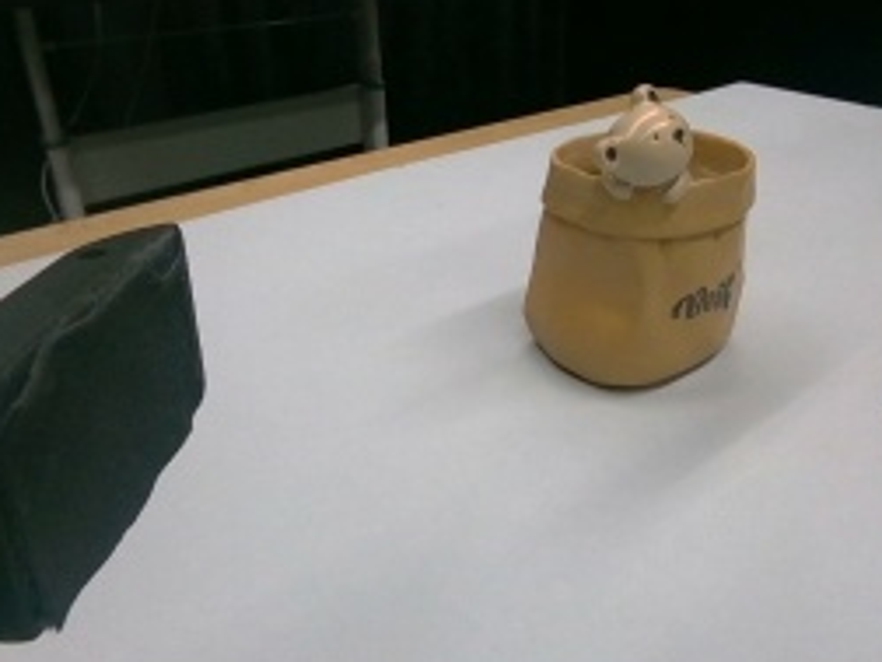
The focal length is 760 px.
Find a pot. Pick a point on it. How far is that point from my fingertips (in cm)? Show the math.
Where the fingertips would meet: at (562, 330), depth ≈ 11.2 cm
Pot: at (645, 267), depth ≈ 26.0 cm
Forward = object depth - fingertip depth = 26.0 - 11.2 = 14.8 cm
Right of the fingertips ≈ 4.3 cm
Down from the fingertips ≈ -1.3 cm
Straight-line distance = √(forward² + right² + down²) = √(14.8² + 4.3² + (-1.3)²) = 15.5 cm
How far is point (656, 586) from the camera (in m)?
0.201
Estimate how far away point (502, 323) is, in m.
0.327
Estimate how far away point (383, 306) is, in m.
0.343
